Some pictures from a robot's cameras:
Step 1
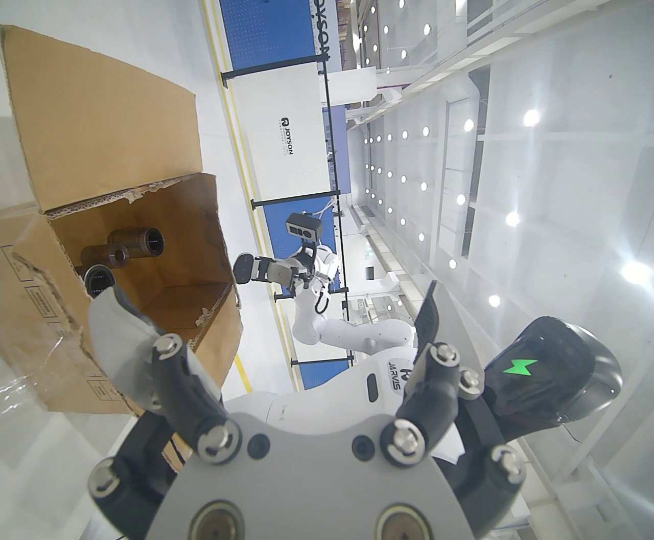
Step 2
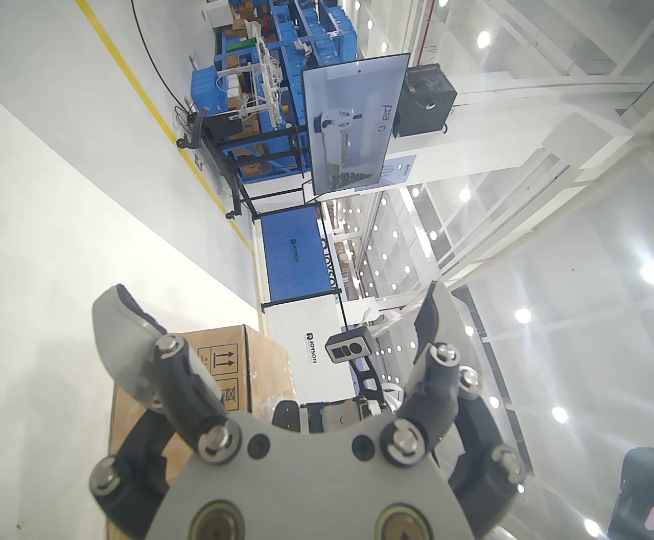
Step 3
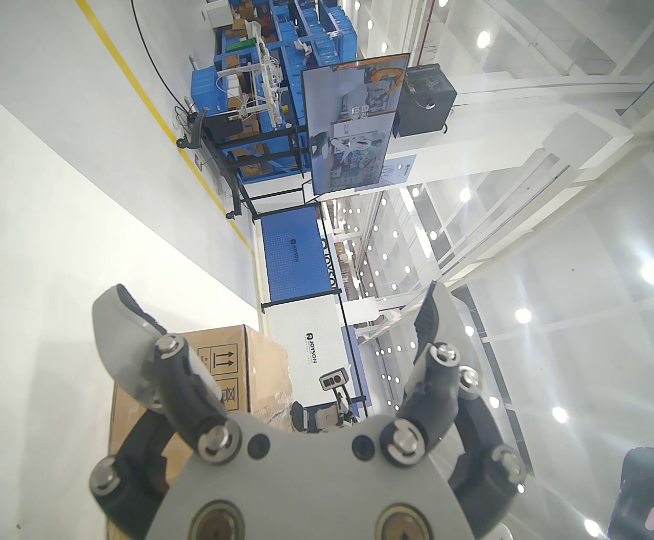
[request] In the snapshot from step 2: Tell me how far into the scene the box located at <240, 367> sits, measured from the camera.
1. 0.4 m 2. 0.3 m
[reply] 2.
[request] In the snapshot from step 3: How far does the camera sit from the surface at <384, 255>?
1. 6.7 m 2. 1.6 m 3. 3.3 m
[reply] 1.
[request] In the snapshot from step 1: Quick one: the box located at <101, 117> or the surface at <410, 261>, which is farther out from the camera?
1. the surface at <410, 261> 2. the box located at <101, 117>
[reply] 1.
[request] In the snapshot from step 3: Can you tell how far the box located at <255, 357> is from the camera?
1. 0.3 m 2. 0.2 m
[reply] 1.
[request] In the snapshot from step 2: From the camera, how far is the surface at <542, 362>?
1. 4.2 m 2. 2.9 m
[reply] 1.
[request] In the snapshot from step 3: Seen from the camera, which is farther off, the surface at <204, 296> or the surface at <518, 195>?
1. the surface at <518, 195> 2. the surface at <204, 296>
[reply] 1.
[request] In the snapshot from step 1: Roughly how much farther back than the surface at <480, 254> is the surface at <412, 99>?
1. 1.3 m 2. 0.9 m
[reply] 1.
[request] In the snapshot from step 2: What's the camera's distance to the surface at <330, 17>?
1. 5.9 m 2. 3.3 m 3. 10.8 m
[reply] 2.
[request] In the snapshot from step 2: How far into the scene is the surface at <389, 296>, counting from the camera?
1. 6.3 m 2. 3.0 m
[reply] 1.
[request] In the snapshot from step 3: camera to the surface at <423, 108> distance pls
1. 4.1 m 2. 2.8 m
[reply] 2.
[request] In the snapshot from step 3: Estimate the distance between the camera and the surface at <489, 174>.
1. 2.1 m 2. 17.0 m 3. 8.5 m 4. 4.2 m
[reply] 4.
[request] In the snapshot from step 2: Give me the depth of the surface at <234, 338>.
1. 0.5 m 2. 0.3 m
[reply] 2.
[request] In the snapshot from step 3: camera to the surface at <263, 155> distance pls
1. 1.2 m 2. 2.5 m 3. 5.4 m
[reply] 2.
